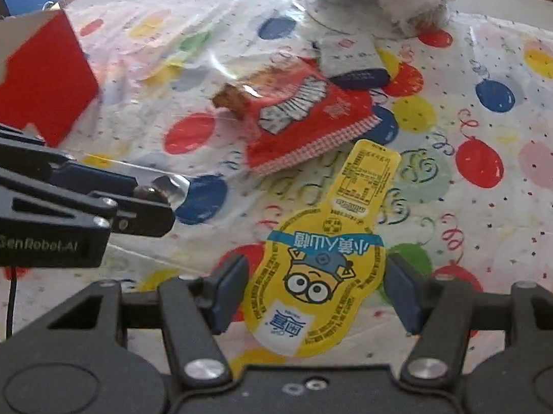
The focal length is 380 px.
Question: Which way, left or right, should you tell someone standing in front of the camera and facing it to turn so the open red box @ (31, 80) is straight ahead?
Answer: right

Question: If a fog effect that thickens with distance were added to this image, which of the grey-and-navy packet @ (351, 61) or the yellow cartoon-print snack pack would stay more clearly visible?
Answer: the yellow cartoon-print snack pack

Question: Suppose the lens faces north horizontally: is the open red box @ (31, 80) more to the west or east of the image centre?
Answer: west

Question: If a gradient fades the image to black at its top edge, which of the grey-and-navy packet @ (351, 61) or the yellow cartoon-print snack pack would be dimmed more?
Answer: the grey-and-navy packet

